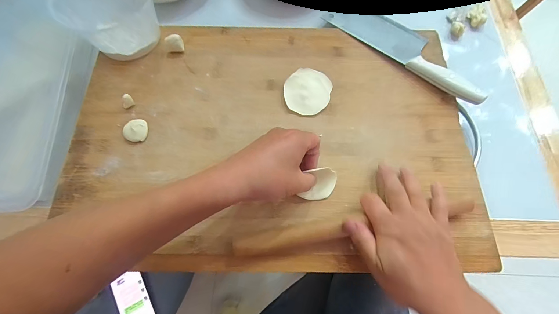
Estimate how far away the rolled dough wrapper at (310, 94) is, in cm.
40.2
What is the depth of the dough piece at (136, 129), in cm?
37.1
